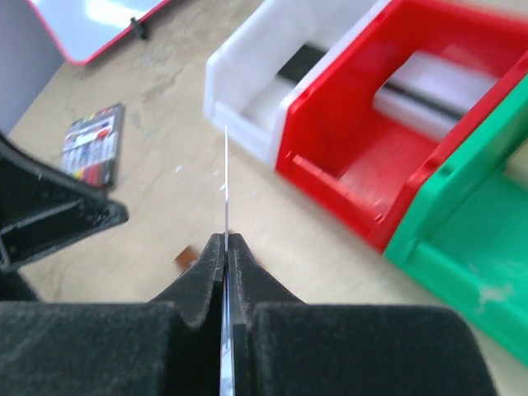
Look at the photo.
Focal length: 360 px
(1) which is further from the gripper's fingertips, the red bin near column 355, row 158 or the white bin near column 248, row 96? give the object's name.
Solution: the white bin
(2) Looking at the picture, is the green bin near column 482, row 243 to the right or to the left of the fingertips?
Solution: right
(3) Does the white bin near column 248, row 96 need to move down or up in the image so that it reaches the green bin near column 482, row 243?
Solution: down
